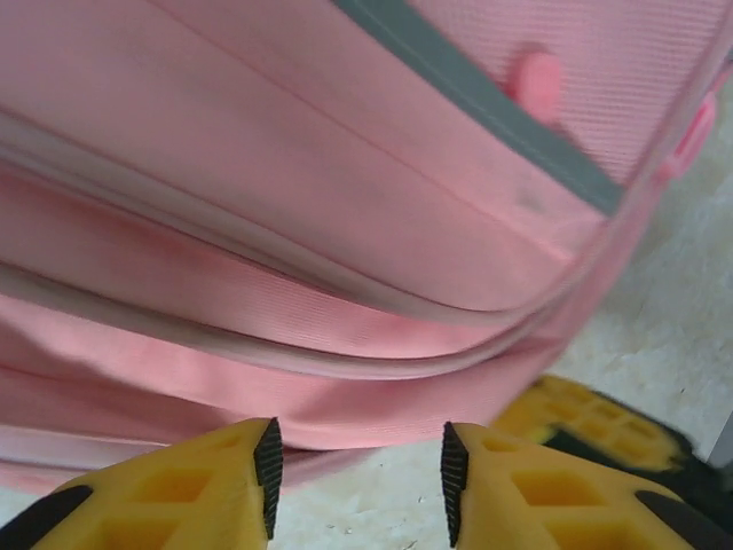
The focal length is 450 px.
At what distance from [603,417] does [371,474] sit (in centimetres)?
15.0

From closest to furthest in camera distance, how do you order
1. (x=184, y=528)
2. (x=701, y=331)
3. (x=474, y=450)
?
(x=184, y=528), (x=474, y=450), (x=701, y=331)

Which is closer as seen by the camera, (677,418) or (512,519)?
(512,519)

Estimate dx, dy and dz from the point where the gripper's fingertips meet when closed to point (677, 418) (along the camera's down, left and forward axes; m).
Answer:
(0.115, -0.338, 0.380)

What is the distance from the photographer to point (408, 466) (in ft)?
0.937

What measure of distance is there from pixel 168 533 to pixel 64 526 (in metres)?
0.012

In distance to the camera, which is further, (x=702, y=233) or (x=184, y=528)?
(x=702, y=233)

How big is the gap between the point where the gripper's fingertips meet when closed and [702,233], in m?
0.421

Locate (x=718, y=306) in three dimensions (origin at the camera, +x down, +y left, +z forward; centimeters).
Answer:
(2.7, -35.8, 44.3)

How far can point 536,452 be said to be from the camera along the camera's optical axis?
0.077 metres

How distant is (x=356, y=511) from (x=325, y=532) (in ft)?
0.071

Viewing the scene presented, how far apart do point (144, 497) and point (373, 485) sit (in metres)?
0.232

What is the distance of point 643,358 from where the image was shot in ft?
1.304

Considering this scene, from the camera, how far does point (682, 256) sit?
379 mm

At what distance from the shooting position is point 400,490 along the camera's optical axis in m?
0.289

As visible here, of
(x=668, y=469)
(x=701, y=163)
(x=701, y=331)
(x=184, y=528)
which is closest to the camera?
(x=184, y=528)

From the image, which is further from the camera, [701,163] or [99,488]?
[701,163]

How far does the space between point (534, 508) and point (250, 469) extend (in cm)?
4.4

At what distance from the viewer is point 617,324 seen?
360 millimetres

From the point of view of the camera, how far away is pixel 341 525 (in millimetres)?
272

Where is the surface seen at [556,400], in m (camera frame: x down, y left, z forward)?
(0.047, -0.075, 0.172)

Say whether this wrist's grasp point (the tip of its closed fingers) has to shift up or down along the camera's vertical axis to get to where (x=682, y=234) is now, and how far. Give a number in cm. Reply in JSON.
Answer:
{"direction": "up", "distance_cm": 7.1}

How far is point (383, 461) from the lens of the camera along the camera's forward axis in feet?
0.895

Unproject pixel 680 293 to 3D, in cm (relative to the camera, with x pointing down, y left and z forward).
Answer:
(1.3, -28.7, 39.8)

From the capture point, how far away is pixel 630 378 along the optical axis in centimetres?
39.7

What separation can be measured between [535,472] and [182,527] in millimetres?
53

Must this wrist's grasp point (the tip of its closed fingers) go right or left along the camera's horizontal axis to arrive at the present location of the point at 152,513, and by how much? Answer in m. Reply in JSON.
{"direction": "left", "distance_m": 0.028}
